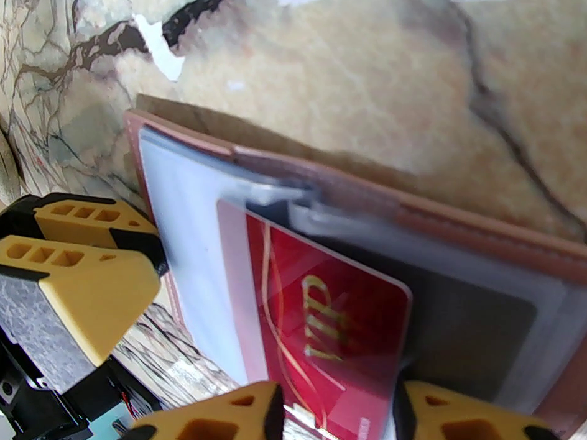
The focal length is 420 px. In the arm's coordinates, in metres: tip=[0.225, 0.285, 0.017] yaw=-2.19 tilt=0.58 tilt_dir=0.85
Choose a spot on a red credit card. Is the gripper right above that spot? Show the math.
Red credit card: pixel (332, 310)
Spot straight below the gripper: (357, 360)
Gap right in the picture ~ -0.007 m
Gap up in the picture ~ 0.013 m
Picture right, in the arm's axes = (cos(yaw), sin(yaw)) = (cos(-2.19), sin(-2.19)) = (-0.580, -0.814)
Picture up, in the arm's axes = (-sin(yaw), cos(yaw)) = (0.814, -0.580)
Move = gap right * picture right + gap up * picture up = -0.007 * (-0.580, -0.814) + 0.013 * (0.814, -0.580) = (0.015, -0.002) m
Goal = tip + move = (0.225, 0.285) + (0.015, -0.002) = (0.240, 0.283) m
Distance to move = sqrt(0.015**2 + (-0.002)**2) = 0.015 m
Lined up (within 0.02 m)? 0.015 < 0.02, so yes
